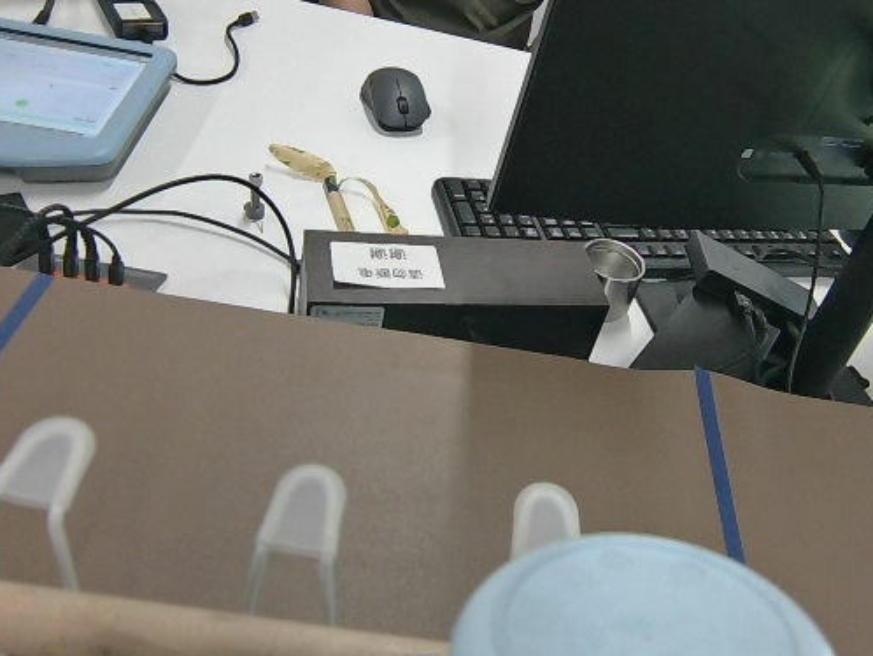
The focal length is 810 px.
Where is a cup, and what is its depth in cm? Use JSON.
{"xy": [616, 260], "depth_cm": 71.9}
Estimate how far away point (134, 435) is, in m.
0.397
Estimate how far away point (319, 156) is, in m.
0.805
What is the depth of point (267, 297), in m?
0.637
